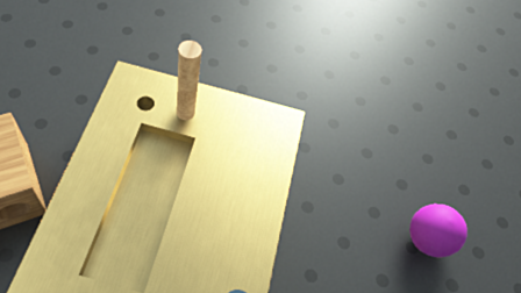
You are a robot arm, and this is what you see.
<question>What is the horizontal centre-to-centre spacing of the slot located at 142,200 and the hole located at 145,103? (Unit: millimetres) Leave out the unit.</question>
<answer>76</answer>
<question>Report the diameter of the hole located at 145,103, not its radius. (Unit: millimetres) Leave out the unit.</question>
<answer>13</answer>
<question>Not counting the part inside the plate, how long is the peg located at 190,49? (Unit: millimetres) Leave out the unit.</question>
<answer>68</answer>
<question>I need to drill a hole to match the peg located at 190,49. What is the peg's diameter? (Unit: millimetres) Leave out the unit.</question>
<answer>14</answer>
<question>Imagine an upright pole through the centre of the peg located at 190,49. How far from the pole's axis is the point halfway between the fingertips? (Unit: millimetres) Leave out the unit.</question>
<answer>182</answer>
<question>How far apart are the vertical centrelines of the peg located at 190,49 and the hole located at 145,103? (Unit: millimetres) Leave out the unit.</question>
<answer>30</answer>
